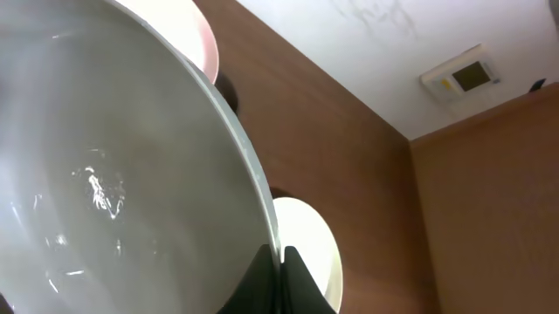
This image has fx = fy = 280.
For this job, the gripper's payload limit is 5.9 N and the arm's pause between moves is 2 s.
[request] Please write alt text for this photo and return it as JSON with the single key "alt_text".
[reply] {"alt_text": "Close-up of a glossy grey dish at a black gripper, with white round items, a brown surface and a pale wall behind it"}
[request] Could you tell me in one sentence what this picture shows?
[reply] A large, shiny grey round dish fills the left side of a tilted view, with white round items on a brown surface behind it and a small pale device with a screen on a light wall.
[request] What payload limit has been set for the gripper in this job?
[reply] The gripper's payload limit is 5.9 N.
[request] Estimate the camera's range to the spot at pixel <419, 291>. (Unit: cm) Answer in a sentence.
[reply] The spot at pixel <419, 291> has a depth from the camera of 59.5 centimetres.
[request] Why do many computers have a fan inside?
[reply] A fan moves air over the hot parts to keep them from overheating.
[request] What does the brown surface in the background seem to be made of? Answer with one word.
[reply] Wood
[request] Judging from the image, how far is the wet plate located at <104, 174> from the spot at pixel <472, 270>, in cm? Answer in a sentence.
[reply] The wet plate located at <104, 174> and the spot at pixel <472, 270> are 76.5 centimetres apart.
